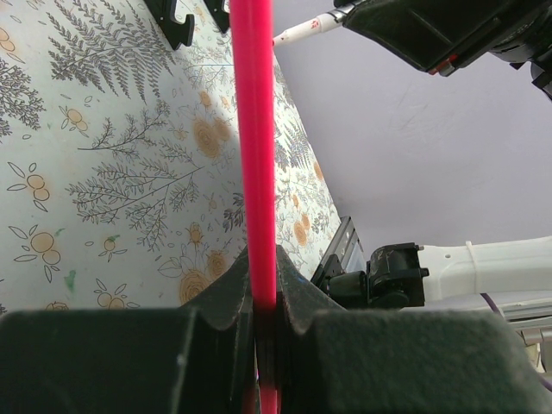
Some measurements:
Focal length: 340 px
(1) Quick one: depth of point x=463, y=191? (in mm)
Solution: About 693 mm
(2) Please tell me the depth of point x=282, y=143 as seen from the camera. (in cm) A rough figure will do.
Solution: About 57 cm
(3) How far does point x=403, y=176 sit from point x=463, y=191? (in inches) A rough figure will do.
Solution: About 5 in
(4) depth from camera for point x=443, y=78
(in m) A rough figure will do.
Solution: About 0.63 m
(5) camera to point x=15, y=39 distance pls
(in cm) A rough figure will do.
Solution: About 21 cm
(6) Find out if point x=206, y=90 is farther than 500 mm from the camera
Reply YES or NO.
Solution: NO
